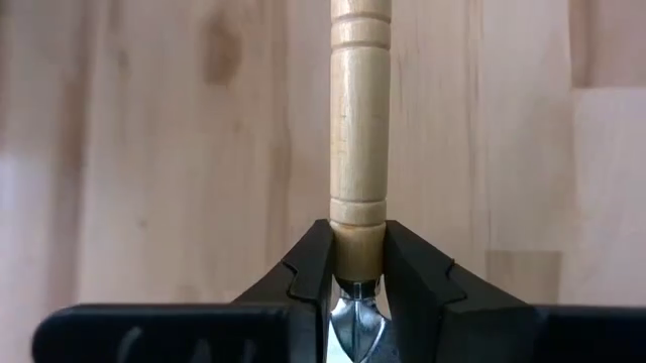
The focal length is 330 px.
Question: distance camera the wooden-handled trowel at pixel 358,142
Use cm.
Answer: 9.2 cm

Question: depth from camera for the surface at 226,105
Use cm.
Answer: 15.1 cm

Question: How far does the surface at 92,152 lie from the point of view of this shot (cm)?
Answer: 15.3 cm

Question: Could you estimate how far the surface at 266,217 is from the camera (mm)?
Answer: 146 mm

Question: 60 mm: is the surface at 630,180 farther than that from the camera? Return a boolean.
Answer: true

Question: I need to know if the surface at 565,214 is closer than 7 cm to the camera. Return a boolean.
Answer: false

